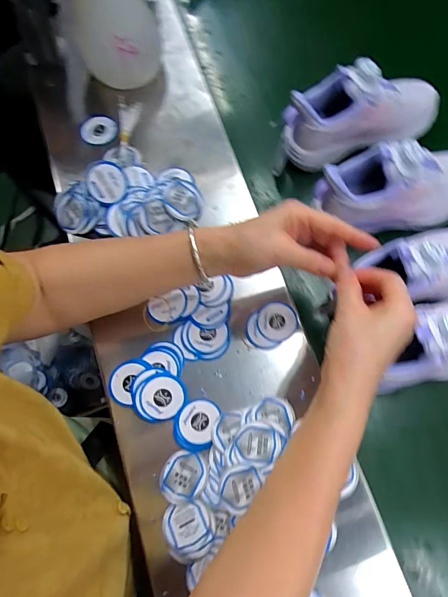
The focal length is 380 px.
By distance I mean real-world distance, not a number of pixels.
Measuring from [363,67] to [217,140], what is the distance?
0.679 feet

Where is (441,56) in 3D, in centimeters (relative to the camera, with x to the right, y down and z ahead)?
(56.5, -62.2, 97.1)

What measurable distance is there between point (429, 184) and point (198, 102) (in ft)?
1.066

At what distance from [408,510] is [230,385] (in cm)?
24.8

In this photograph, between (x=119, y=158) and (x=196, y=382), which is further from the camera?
(x=119, y=158)

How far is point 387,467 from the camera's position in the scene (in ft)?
1.335

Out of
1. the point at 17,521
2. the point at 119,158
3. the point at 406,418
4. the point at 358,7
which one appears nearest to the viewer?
the point at 17,521

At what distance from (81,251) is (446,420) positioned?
435 millimetres

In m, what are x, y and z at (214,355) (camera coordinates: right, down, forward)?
(-0.010, 0.066, 0.432)

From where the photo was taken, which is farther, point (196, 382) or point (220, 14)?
point (220, 14)

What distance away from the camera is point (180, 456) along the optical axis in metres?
0.396

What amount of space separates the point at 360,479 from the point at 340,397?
0.529 ft

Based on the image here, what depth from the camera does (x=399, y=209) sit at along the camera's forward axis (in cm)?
44.1

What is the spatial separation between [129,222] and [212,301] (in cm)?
13.8

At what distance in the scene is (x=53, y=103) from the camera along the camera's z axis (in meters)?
0.651

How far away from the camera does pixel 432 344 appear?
0.340m

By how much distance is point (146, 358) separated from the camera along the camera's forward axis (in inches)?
16.93

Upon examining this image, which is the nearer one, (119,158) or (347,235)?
(347,235)

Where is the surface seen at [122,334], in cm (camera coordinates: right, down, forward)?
(-12.1, 4.6, 47.4)

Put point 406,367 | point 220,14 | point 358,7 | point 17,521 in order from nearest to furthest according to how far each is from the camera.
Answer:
point 17,521, point 406,367, point 220,14, point 358,7

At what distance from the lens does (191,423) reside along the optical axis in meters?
0.404

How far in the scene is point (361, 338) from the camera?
28.6cm

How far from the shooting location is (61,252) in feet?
1.273
